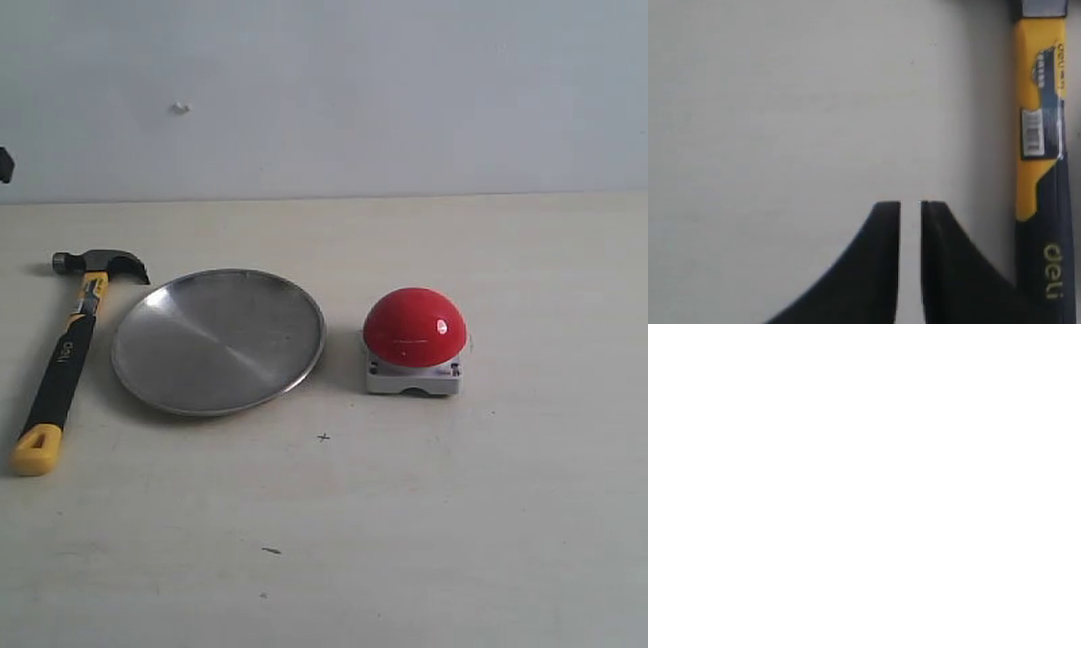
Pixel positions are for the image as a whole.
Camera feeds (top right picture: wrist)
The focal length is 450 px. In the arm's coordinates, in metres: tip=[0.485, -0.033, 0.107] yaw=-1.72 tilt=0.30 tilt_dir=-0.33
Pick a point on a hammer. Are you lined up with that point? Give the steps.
Hammer: at (1041, 98)
Where the gripper would land: (899, 159)
Error right in the image ≈ 0.071 m
Error up in the image ≈ 0.033 m
Image right, in the arm's axes = (cos(yaw), sin(yaw)) = (cos(-1.72), sin(-1.72)) = (-0.149, -0.989)
Image up, in the arm's axes = (-sin(yaw), cos(yaw)) = (0.989, -0.149)
Move = error right × image right + error up × image up = 0.071 × (-0.149, -0.989) + 0.033 × (0.989, -0.149) = (0.022, -0.075) m
New position = tip + move = (0.485, -0.033) + (0.022, -0.075) = (0.507, -0.108) m
Distance to move = √(0.022² + (-0.075)²) = 0.078 m
Lined up (within 0.02 m)? 0.078 ≥ 0.02, so no
